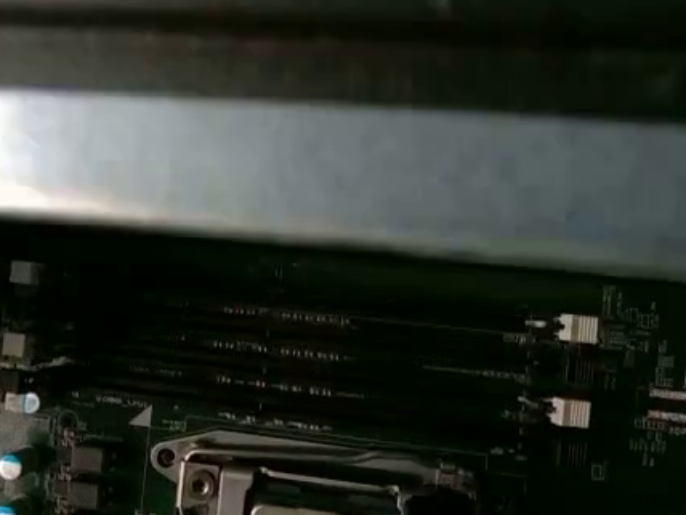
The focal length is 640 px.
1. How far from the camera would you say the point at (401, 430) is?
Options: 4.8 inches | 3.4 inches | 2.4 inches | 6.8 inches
6.8 inches
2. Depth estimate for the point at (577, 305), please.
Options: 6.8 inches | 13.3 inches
6.8 inches
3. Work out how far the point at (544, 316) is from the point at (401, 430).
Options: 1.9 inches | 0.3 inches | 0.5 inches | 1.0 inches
1.9 inches
